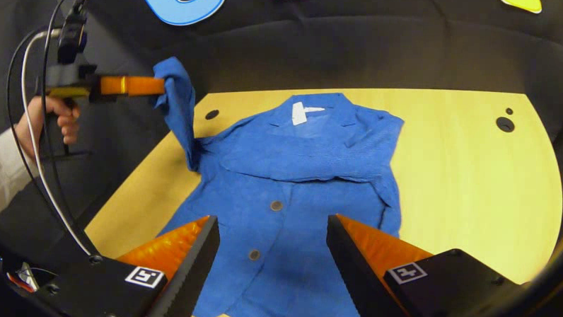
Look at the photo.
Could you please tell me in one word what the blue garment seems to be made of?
Fabric
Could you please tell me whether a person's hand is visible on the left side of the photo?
Yes, it is.
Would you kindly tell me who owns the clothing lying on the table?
I'm afraid I can't tell from the photo who owns it.
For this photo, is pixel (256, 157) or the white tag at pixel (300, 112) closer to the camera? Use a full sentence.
Measured from the camera, the closer of pixel (256, 157) and the white tag at pixel (300, 112) is pixel (256, 157).
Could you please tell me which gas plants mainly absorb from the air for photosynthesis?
Carbon dioxide
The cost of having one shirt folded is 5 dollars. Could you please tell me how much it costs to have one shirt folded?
Having one shirt folded costs 5 dollars.
